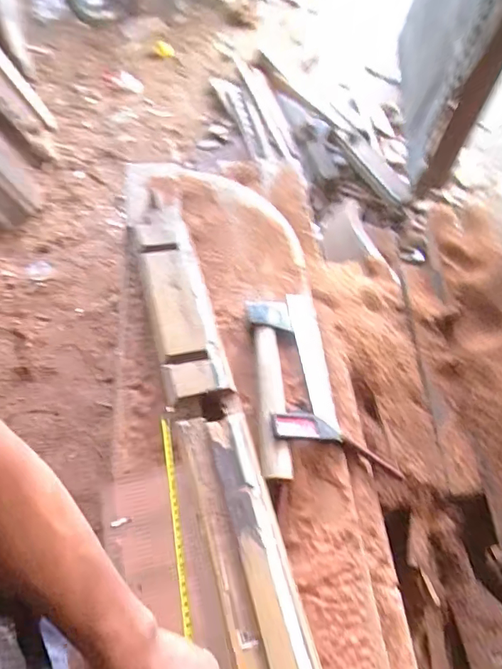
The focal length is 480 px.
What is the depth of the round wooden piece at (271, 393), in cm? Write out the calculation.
Edges: (260, 326), (278, 480)
Real span ≈ 26.1 cm
Span in pixels = √((278 - 260)² + (480 - 326)²) = 155 px
Distance = focal length × real span / span in pixels = 480 × 26.1 / 155 = 80.8 cm
